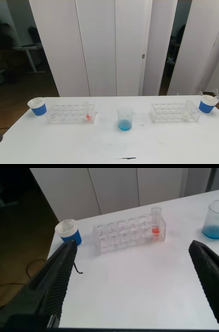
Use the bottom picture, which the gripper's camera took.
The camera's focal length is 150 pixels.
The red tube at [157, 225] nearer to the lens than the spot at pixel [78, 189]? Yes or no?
Yes

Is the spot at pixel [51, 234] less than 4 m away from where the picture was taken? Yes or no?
Yes

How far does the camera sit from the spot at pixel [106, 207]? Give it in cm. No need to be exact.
146 cm

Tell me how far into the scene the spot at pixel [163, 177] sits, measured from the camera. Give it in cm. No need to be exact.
113 cm

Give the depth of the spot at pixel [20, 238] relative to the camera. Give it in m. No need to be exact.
2.08 m

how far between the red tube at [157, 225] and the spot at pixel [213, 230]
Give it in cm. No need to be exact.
17 cm

